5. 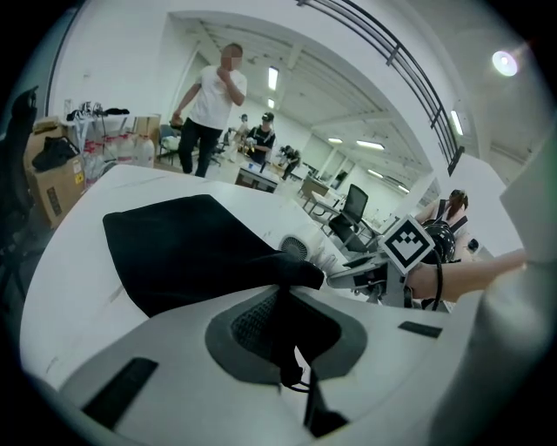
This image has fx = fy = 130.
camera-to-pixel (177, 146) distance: 2.011m
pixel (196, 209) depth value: 0.262m
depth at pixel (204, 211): 0.272m
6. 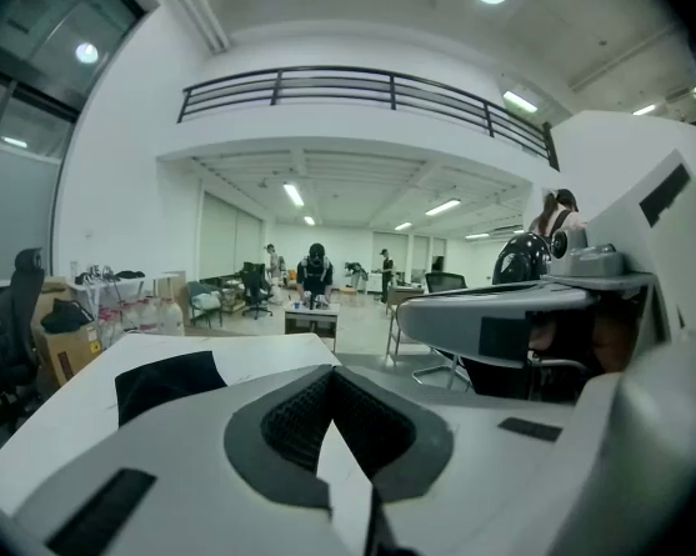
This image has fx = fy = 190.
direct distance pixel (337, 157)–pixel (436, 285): 2.348m
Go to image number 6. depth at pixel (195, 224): 2.698m
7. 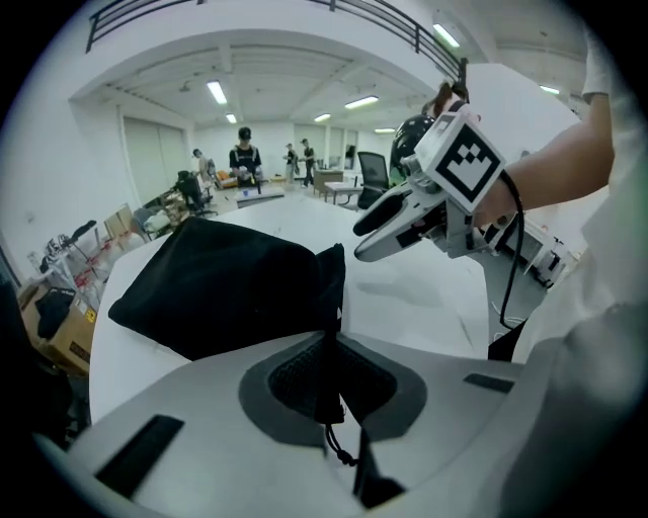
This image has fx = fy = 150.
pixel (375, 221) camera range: 0.233m
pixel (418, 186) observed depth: 0.151m
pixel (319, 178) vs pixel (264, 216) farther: Pixel (319, 178)
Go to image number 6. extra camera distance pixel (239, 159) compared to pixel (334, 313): 0.427m
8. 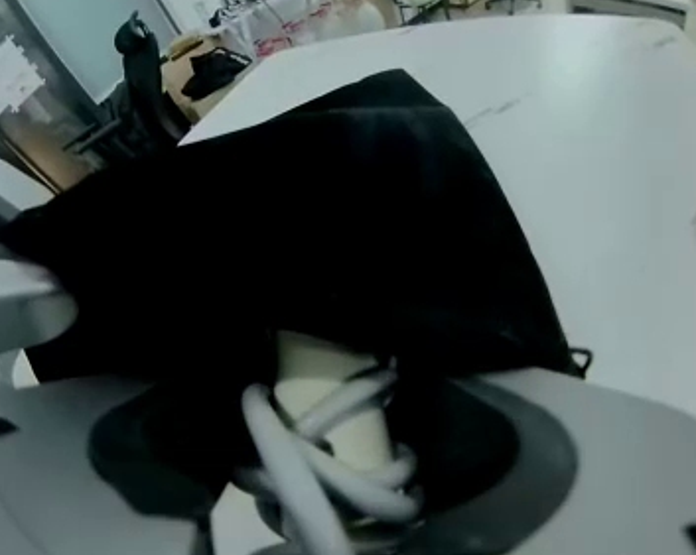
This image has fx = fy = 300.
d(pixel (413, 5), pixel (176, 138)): 2.475m
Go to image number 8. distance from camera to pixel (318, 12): 1.535m
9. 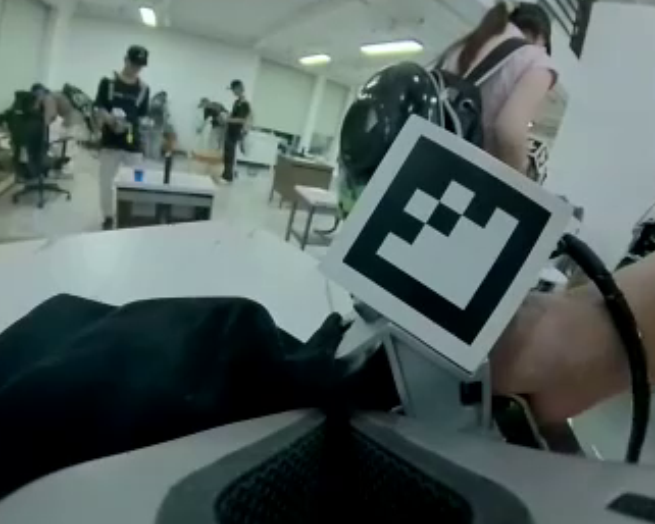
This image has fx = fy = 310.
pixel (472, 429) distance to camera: 0.101m
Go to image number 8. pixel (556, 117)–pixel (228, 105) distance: 0.459m
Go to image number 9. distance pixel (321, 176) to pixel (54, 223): 3.412m
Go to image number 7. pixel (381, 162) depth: 1.647m
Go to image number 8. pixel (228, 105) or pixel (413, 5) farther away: Pixel (413, 5)
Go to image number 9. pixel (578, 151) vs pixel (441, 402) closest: Pixel (441, 402)
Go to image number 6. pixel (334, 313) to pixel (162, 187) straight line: 3.000m
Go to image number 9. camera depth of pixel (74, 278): 0.325m
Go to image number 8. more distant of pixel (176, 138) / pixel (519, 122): Pixel (176, 138)
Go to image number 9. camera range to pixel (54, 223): 2.289m
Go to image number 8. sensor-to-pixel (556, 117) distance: 0.196m
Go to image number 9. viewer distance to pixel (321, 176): 4.509m
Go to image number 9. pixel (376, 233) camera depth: 0.098m
